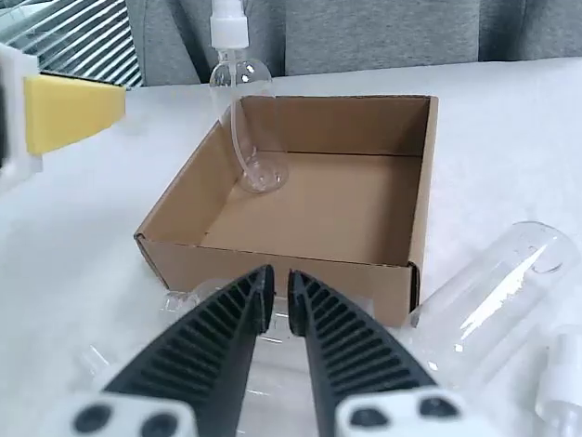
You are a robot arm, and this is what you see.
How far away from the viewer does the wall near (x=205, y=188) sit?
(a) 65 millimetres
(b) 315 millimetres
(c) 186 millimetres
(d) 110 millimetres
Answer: (b)
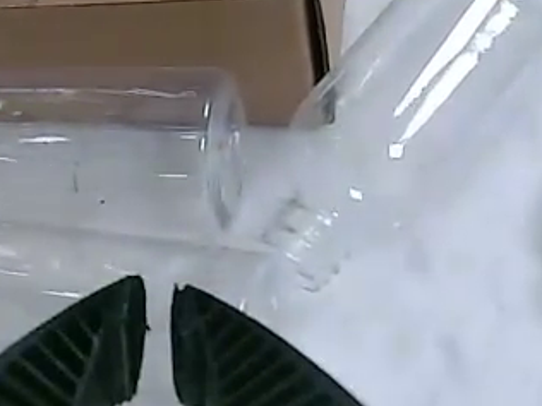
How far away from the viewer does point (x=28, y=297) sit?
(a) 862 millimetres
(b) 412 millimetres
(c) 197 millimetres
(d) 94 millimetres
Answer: (c)
